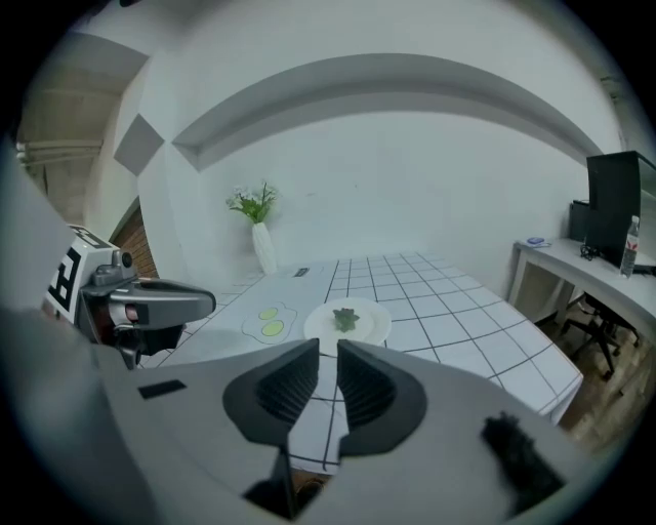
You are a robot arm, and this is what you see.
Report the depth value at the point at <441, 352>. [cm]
16.8 cm
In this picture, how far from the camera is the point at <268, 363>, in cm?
6.9 cm
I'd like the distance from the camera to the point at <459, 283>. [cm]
30.8 cm
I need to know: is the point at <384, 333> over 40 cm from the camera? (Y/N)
N
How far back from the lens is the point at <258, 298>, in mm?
413 mm
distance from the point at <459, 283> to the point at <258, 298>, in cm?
53.1 cm
